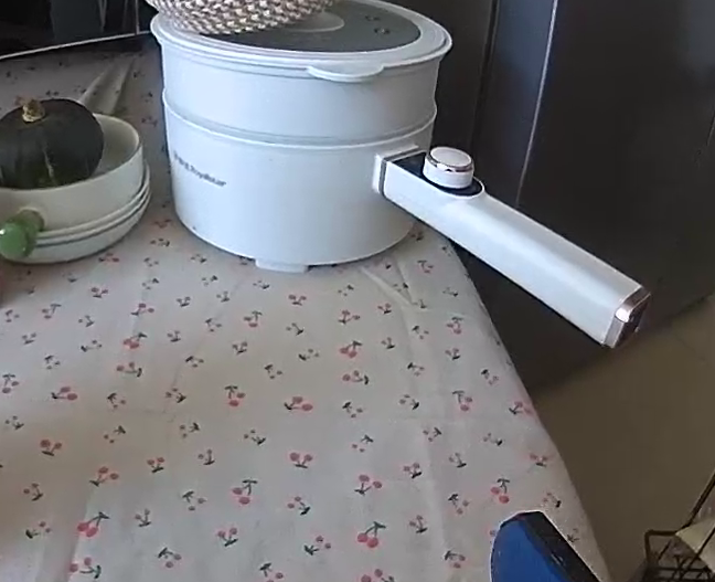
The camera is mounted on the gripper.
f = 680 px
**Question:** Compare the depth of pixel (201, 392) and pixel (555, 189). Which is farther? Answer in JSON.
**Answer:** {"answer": "pixel (555, 189)"}

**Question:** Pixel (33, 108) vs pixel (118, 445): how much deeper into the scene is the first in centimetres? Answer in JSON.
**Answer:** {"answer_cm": 10.5}

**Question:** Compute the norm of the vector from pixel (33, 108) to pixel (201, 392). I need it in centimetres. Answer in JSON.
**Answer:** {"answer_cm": 26.8}

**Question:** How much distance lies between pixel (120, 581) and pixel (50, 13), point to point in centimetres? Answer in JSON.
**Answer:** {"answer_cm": 54.1}

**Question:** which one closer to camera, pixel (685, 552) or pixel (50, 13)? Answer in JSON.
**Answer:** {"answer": "pixel (685, 552)"}

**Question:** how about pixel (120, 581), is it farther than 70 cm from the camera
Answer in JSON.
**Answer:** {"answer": false}

